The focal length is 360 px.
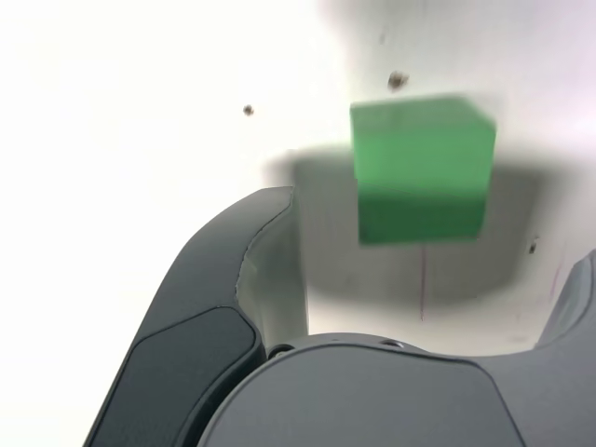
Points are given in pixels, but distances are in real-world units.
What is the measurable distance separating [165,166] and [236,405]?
12.7cm

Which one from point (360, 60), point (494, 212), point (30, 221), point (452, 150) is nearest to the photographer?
point (452, 150)

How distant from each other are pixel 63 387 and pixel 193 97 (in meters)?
0.236

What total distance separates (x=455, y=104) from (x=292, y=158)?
64mm

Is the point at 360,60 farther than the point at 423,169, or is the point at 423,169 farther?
the point at 360,60

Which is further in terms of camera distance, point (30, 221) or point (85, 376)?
point (85, 376)

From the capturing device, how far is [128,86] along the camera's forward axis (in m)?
0.143

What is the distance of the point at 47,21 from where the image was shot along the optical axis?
13.3cm

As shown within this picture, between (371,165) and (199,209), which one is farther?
(199,209)

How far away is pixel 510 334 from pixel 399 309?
0.204 feet

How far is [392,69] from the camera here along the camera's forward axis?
0.429 ft

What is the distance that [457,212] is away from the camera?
0.114 meters

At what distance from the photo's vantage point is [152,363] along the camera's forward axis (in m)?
0.066

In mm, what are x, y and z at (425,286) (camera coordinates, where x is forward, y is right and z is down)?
(180, 64, 31)

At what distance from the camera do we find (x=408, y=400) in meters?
0.052

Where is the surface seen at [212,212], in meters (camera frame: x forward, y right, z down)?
(0.170, -0.038, -0.005)

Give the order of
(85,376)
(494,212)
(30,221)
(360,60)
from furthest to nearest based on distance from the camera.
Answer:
(85,376) → (30,221) → (494,212) → (360,60)

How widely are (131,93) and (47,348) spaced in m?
0.188

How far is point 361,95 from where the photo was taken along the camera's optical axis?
137 mm

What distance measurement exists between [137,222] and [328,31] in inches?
4.77

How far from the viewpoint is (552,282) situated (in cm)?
17.1

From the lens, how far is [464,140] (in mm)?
104

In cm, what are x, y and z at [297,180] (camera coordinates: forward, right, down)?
(15.7, 0.1, -1.9)
